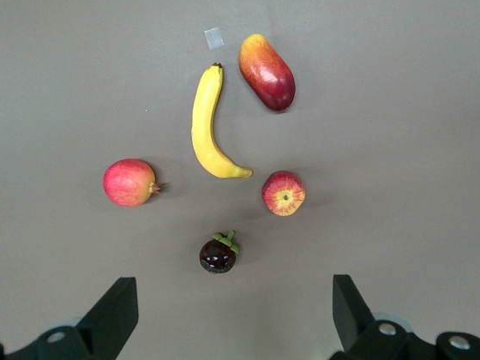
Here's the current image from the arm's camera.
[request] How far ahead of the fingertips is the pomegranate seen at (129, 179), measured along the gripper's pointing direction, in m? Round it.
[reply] 0.34 meters
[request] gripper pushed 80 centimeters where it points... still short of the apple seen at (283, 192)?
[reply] no
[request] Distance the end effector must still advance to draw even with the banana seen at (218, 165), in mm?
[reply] 377 millimeters
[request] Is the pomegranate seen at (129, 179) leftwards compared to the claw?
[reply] yes
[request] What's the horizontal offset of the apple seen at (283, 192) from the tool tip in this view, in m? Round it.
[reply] 0.05 meters right
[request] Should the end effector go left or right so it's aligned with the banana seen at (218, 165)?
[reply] left
